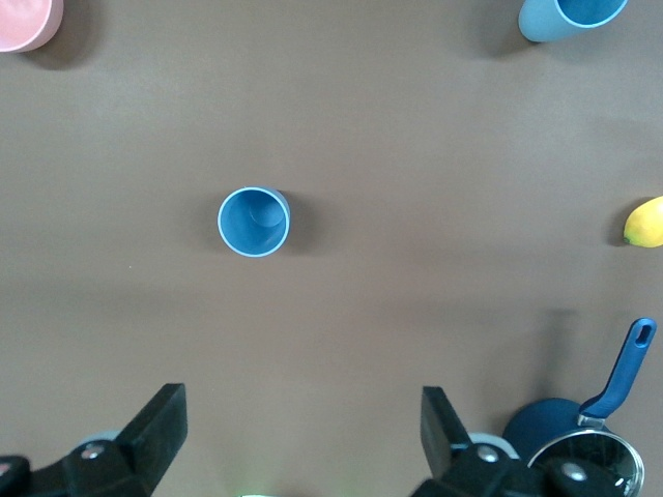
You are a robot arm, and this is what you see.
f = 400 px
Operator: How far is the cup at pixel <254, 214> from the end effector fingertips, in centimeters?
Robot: Approximately 40.6 centimeters.
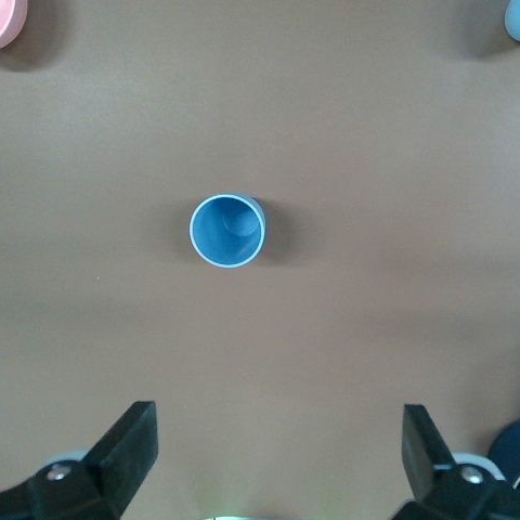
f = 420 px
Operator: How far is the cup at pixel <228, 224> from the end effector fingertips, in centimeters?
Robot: Approximately 40.6 centimeters.
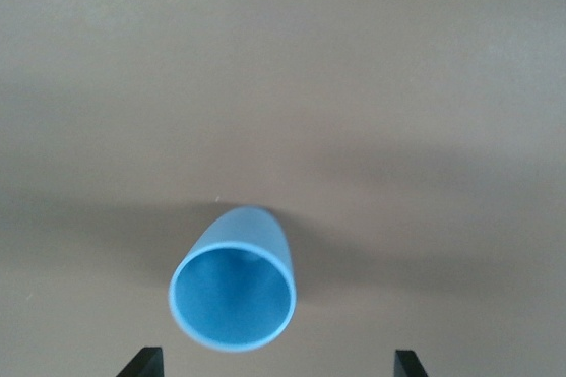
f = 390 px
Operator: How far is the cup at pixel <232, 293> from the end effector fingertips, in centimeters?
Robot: Approximately 15.6 centimeters.
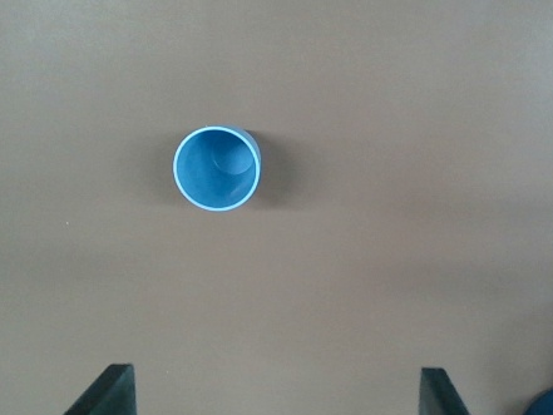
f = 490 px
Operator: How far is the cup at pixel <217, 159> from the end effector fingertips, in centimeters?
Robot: Approximately 40.6 centimeters.
